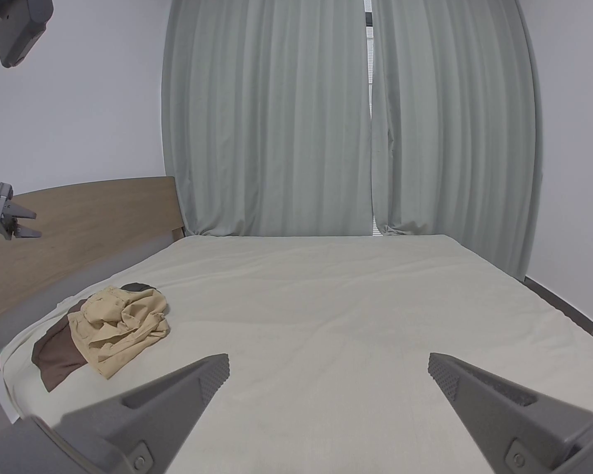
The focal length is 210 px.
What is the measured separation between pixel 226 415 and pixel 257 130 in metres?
1.505

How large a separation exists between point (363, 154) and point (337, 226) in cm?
50.6

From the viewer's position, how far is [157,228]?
4.510 feet

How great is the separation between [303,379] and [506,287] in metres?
0.810

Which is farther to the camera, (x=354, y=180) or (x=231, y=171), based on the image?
(x=231, y=171)

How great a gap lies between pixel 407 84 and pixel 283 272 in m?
1.331

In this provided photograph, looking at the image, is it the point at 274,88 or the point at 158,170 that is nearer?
the point at 274,88

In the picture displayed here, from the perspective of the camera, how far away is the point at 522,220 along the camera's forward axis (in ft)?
3.534

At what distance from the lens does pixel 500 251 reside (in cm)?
119.1

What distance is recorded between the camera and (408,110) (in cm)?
111.2

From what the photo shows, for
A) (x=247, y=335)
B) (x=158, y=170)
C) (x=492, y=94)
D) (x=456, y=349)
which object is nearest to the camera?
(x=456, y=349)

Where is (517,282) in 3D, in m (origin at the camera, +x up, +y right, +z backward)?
(-0.177, 0.892, -0.585)

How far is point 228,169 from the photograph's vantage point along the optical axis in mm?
1491

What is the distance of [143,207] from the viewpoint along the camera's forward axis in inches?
49.21

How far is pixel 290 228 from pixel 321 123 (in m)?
0.741

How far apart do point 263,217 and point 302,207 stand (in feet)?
0.950

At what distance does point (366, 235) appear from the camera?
1.435 metres

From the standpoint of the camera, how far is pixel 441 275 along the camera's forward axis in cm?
73.7

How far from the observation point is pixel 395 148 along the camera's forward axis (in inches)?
48.49

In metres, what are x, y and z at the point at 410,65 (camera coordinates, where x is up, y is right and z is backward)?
(1.099, 0.670, -1.028)

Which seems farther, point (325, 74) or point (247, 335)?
point (325, 74)

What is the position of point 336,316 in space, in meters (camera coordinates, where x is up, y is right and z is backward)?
(-0.222, 0.110, -0.569)

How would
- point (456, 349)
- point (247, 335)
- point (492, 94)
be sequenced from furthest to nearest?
point (492, 94) > point (247, 335) > point (456, 349)
